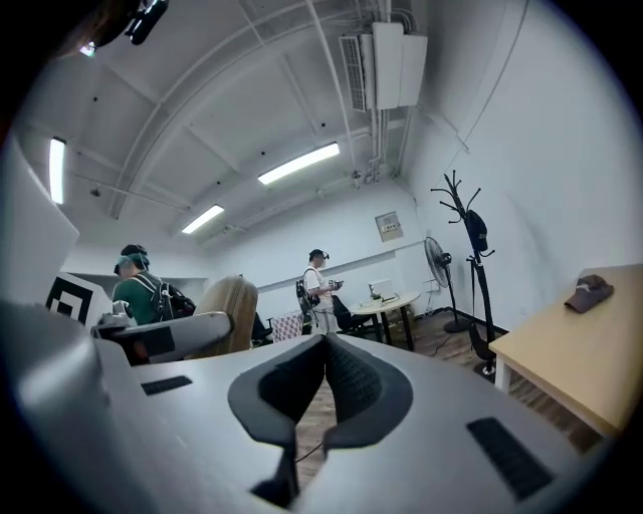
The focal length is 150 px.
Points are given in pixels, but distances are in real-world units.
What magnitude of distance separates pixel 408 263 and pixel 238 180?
415.2 centimetres

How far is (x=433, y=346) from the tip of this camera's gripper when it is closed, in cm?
265.0

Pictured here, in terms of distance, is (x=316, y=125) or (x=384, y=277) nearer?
(x=316, y=125)

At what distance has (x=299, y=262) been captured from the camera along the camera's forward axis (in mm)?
3762

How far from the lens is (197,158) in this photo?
2.02 metres

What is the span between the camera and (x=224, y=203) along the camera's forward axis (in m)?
3.29

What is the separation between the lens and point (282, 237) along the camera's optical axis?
3.90 m

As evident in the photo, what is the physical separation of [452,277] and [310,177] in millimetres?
3624

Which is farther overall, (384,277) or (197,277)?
(197,277)

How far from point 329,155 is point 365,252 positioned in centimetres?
214.4

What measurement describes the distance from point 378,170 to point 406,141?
3.004ft

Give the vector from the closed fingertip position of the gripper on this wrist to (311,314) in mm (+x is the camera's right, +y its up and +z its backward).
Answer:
(-156, -724, -1980)

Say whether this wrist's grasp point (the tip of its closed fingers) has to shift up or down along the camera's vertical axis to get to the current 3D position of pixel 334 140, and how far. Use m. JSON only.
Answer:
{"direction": "up", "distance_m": 2.247}

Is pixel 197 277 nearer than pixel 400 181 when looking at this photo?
No

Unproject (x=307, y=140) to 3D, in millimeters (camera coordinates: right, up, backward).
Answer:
(-286, 2193, -2402)

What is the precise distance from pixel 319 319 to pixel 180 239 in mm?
4798

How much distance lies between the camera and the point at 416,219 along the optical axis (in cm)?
315.8

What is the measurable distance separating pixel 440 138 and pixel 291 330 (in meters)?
4.25

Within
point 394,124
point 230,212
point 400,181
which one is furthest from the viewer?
point 230,212

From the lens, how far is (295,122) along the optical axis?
2.03m

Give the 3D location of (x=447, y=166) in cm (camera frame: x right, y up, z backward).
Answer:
(176.3, 133.0, -163.8)

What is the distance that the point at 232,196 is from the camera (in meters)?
3.15

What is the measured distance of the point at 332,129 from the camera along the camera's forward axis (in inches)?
88.52

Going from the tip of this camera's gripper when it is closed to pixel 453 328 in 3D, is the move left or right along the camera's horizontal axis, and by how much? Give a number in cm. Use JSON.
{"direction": "right", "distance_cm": 209.1}

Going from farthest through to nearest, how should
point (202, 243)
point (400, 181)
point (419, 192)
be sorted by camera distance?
point (202, 243) → point (400, 181) → point (419, 192)

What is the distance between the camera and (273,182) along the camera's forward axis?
3.15 m

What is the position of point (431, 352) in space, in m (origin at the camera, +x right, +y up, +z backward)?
(1.494, -1.296, -1.682)
